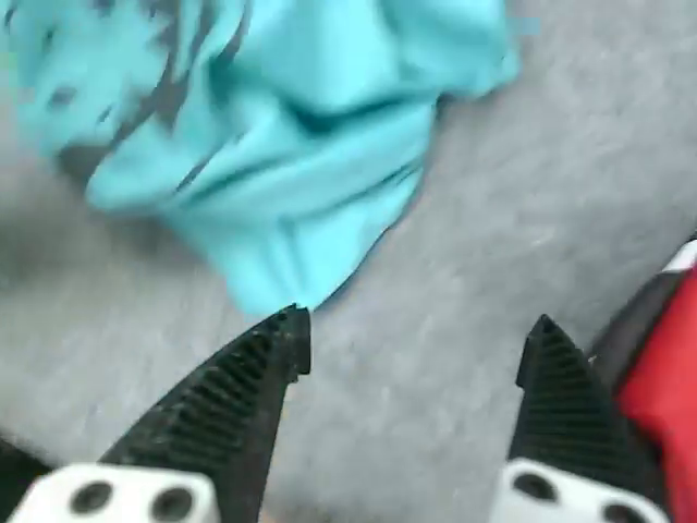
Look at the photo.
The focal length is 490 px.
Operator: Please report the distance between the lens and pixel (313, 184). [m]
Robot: Roughly 0.251 metres.
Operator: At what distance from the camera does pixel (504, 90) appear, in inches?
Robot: About 9.9 inches.
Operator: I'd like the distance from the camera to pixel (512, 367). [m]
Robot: 0.280 metres.
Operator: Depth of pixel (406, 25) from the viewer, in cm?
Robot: 24.2 centimetres, roughly.
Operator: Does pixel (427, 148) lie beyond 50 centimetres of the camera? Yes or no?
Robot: no
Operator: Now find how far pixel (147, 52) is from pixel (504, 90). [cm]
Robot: Around 17.9 centimetres.
